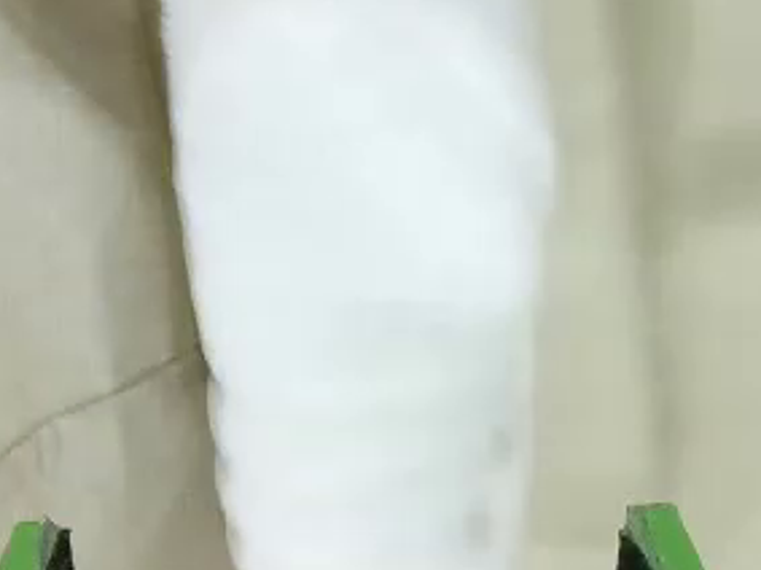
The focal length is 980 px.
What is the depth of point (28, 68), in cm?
22.6
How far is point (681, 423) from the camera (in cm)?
27.9
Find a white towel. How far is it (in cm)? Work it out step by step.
Location: (361, 227)
Edge pixels: (189, 274), (546, 225)
Span in the image = sqrt((546 - 189)^2 + (274 - 225)^2) = 360 px
True span ≈ 8.6 cm
Distance from the camera = focal length * true span / span in the image = 980 * 8.6 / 360 = 23.4 cm
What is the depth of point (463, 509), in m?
0.233
